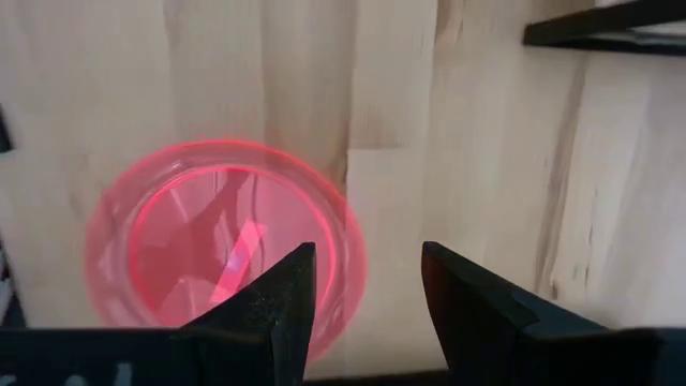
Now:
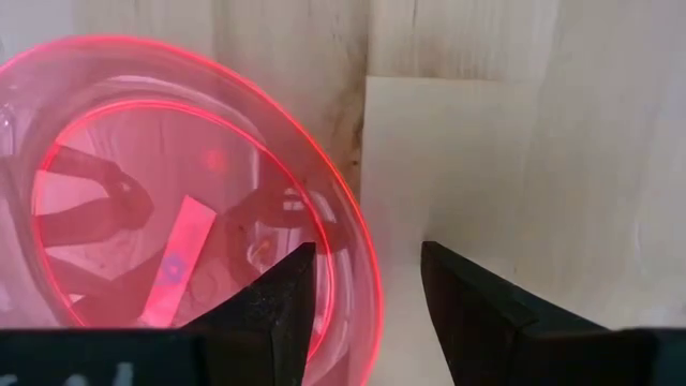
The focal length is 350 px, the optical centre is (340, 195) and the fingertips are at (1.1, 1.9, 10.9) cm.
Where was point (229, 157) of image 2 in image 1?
[274, 194]
